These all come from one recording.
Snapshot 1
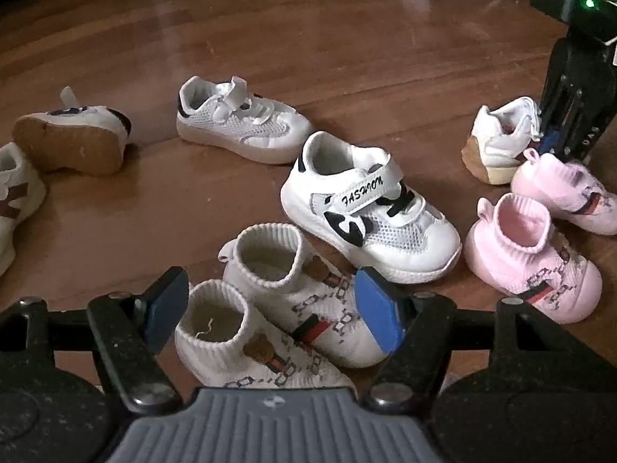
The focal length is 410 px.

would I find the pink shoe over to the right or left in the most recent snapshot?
right
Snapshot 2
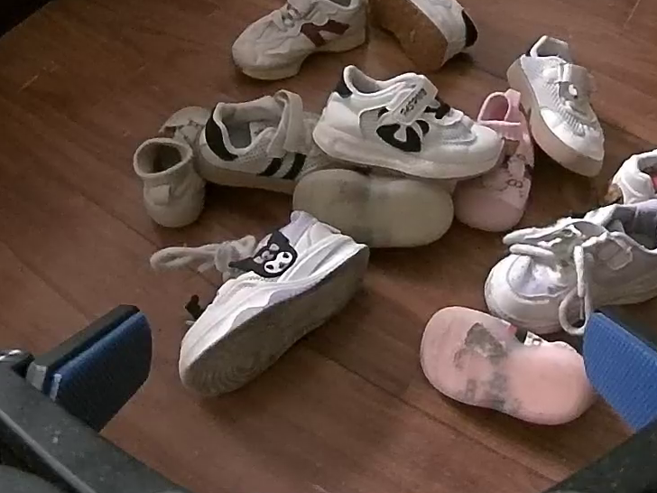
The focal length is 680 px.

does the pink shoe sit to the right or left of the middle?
right
